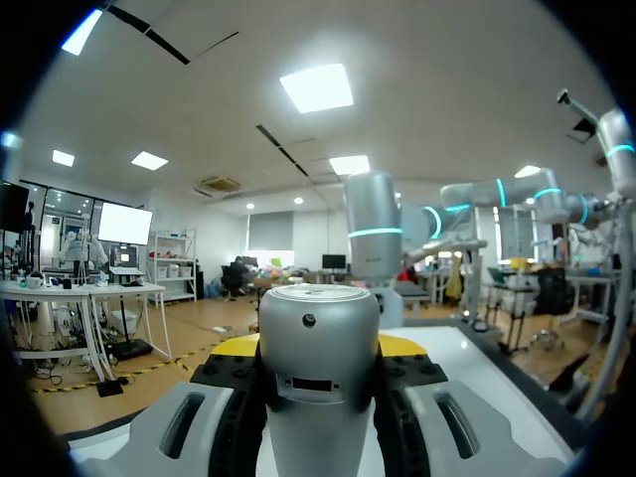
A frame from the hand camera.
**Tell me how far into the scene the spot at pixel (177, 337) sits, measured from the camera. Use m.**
Looks like 1.986 meters.

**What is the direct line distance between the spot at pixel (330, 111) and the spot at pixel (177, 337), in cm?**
That's roughly 326.7 centimeters.

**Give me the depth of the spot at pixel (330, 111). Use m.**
Somewhere near 2.032 meters.

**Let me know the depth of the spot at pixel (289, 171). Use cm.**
I'd say 363.0 centimeters.

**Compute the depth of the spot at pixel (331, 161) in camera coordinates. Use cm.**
Around 322.0 centimeters.

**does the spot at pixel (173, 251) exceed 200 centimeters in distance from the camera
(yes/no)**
Yes

